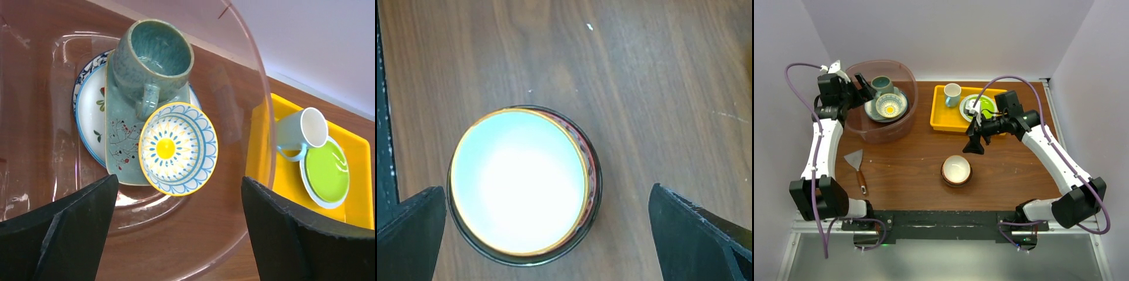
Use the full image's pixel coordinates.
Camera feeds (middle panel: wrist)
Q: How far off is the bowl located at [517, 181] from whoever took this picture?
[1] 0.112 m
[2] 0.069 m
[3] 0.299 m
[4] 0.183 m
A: 3
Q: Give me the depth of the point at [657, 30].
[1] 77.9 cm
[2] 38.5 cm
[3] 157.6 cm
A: 2
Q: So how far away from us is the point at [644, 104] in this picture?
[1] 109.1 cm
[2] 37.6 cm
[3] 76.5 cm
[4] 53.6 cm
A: 2
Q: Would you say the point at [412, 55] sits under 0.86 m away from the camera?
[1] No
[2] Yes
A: 2
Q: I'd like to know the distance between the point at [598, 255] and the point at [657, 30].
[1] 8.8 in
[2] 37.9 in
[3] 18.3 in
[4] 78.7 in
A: 1
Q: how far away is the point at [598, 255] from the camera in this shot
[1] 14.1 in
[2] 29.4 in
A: 1
